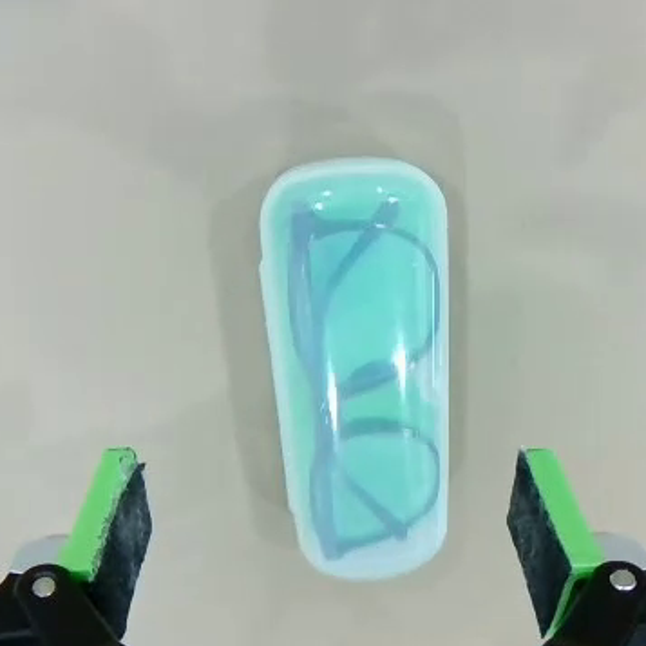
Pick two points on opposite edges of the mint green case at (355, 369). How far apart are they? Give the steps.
True size ≈ 6.0 cm
Endpoints: (274, 369), (447, 369)
Apparent size = 447 − 274 = 173 px
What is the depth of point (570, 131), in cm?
22.4
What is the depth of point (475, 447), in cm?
26.6
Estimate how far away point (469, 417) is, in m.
0.26
